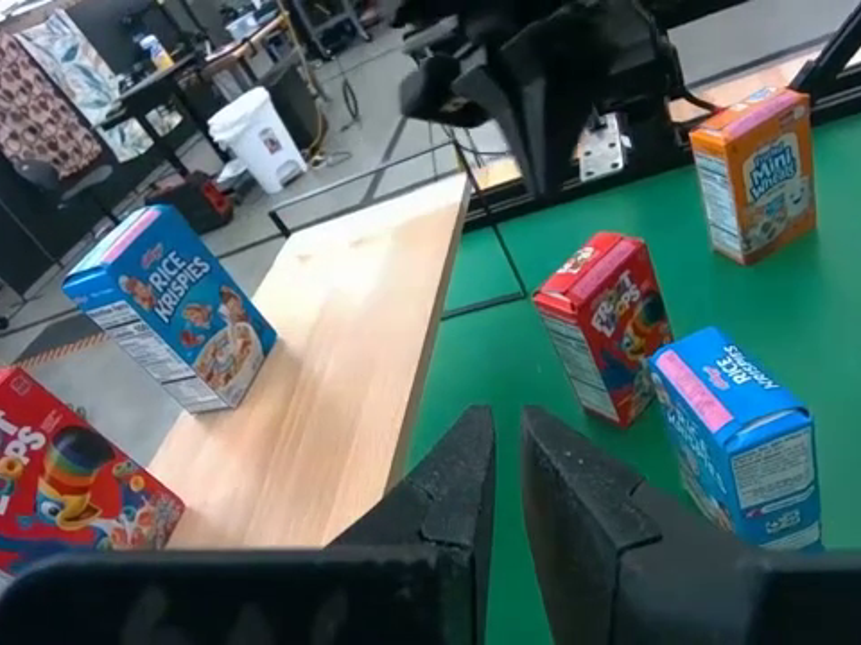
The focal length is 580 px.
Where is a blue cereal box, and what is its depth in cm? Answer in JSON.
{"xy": [151, 285], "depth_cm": 34.8}
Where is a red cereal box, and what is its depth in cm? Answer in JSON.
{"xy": [8, 490], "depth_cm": 25.4}
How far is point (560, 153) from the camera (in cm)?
29.4
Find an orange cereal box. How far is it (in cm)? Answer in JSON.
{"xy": [754, 140], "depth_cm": 43.2}
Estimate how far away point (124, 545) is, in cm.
29.6
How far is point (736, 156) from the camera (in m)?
0.434
